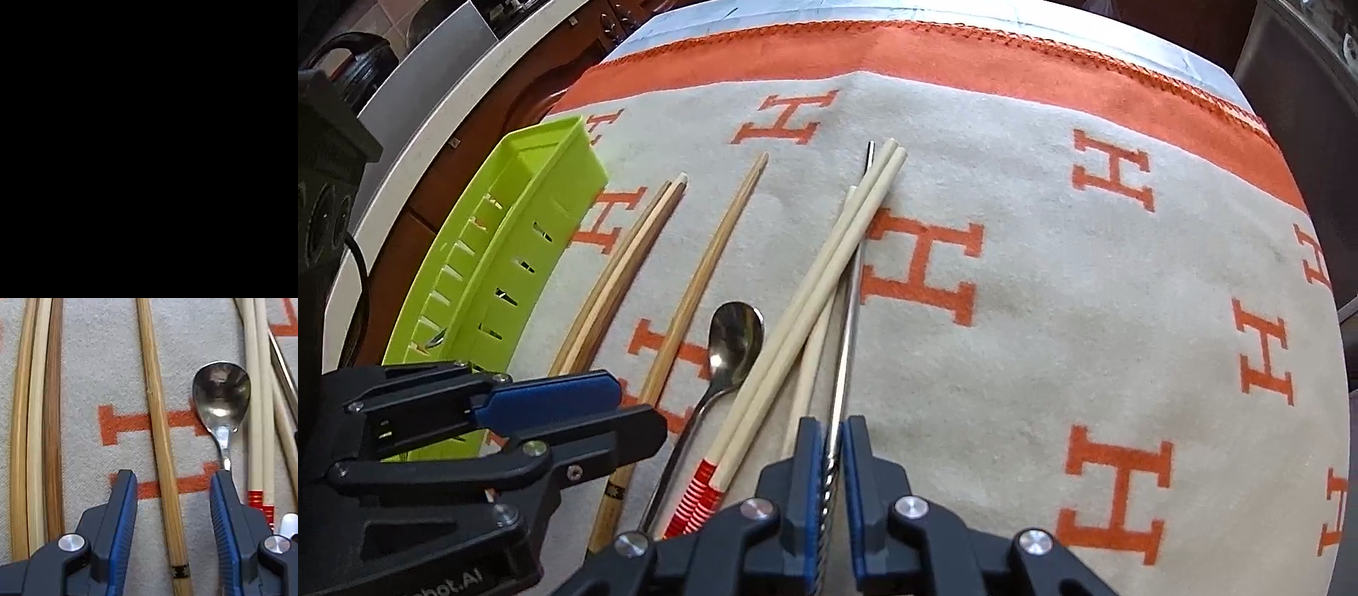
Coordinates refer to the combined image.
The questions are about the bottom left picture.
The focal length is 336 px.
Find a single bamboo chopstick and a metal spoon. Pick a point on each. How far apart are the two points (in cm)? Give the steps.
Single bamboo chopstick: pixel (150, 366), depth ≈ 14.4 cm
Metal spoon: pixel (220, 390), depth ≈ 14.0 cm
Offset across the image ≈ 3.1 cm
Depth offset = 14.4 − 14.0 = 0.4 cm
Total distance = √(offset across the image² + depth offset²) = √(3.1² + 0.4²) = 3.1 cm
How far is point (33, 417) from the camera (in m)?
0.122
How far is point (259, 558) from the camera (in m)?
0.074
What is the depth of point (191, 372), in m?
0.150
